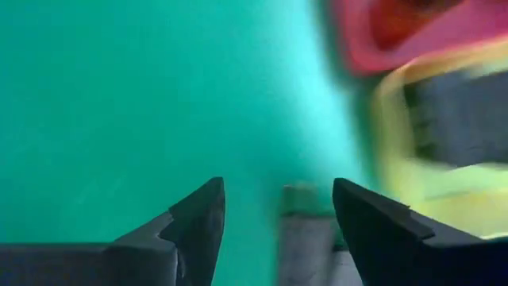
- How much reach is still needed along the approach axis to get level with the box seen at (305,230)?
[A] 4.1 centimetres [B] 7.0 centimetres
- A
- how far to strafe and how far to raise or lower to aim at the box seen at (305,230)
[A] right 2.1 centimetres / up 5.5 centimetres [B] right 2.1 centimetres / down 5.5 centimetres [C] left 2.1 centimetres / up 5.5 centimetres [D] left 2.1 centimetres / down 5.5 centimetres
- B
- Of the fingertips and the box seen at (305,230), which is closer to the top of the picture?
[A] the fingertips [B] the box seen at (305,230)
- A
